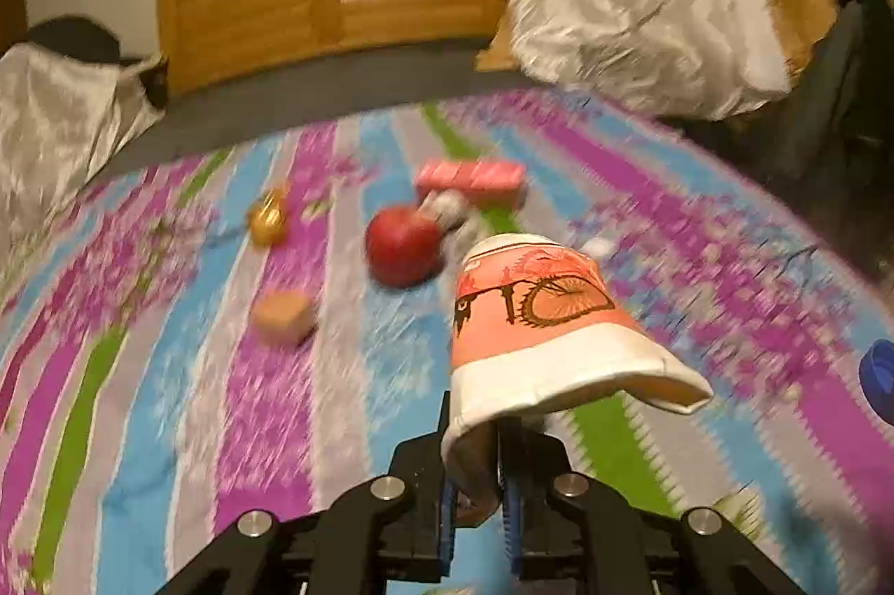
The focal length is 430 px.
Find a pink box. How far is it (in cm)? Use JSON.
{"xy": [470, 180], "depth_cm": 50.0}
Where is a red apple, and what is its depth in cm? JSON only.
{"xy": [404, 247], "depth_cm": 37.9}
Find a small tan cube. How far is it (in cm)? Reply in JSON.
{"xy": [283, 317], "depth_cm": 31.9}
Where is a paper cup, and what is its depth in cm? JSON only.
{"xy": [533, 322], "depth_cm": 9.1}
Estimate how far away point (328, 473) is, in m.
0.250
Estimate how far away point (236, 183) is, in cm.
61.1
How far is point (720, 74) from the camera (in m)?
1.093
